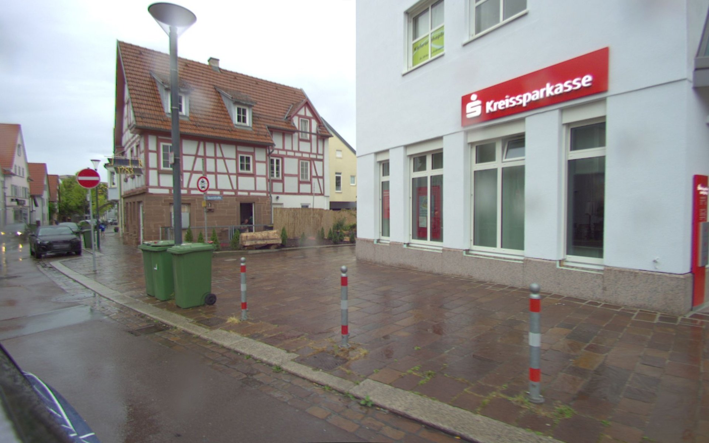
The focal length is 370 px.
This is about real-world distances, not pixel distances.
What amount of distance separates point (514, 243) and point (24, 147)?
69674 millimetres

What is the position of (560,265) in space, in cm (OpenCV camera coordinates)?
(366, 76, 638)

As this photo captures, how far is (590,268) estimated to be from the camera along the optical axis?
238 inches

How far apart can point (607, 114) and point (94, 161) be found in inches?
986

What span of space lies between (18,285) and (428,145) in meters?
10.7

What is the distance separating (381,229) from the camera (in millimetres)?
11392

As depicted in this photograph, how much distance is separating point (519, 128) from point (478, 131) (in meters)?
0.96

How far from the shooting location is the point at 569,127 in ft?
21.1

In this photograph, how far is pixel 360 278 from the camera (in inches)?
466

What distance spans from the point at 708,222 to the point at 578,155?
82.6 inches

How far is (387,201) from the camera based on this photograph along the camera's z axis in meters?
11.5

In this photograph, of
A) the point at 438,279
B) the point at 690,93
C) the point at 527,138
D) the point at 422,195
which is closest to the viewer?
the point at 690,93

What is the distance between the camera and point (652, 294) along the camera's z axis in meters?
5.28

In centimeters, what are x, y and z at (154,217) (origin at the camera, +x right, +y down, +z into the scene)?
(-908, -10, 1725)

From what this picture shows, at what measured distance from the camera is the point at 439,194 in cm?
959

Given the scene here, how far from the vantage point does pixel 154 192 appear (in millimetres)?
17257

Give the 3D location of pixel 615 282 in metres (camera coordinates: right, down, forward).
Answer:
(4.07, 0.93, 5.63)

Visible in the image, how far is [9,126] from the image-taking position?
169 feet

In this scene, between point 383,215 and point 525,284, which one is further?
point 383,215

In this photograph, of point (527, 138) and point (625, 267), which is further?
point (527, 138)

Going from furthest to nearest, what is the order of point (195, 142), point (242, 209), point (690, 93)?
point (242, 209)
point (195, 142)
point (690, 93)

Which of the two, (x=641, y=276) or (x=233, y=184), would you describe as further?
(x=233, y=184)

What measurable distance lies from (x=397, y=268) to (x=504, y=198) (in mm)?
3589
